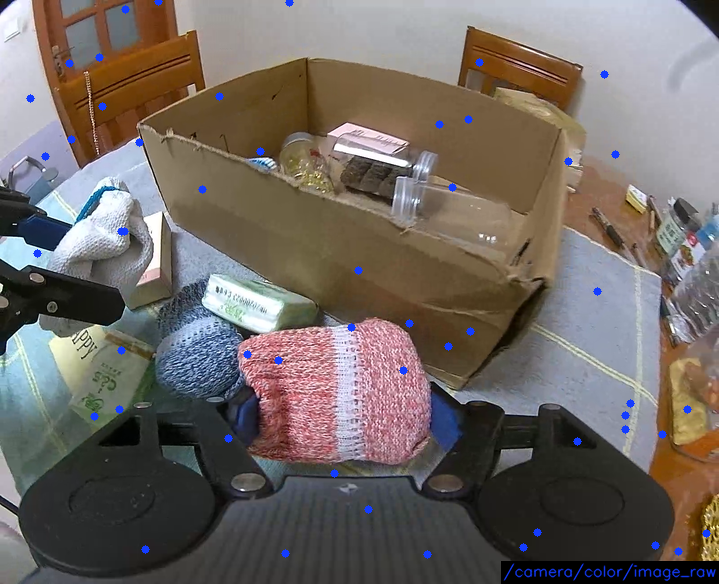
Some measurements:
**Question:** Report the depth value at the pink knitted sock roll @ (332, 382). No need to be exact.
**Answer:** 120 millimetres

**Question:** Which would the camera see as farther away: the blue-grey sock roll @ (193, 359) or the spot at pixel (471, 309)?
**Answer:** the blue-grey sock roll @ (193, 359)

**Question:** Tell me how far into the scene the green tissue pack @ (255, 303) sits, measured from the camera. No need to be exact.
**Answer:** 159 millimetres

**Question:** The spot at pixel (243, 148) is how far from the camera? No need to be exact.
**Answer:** 307 millimetres

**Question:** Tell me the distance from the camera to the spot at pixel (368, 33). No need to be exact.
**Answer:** 943 millimetres

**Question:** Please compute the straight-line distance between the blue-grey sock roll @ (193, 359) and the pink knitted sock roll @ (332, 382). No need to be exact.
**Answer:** 81 millimetres

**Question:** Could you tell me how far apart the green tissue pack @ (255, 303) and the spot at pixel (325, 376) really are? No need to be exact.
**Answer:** 59 millimetres

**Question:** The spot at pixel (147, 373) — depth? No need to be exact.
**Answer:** 178 millimetres

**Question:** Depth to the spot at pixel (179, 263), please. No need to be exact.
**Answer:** 249 millimetres

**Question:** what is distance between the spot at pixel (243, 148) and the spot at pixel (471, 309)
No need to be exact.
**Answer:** 288 millimetres

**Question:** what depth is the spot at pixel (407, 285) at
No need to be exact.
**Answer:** 145 millimetres

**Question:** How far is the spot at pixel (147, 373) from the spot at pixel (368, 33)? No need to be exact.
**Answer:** 1335 millimetres

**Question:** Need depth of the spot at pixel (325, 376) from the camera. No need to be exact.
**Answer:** 121 millimetres

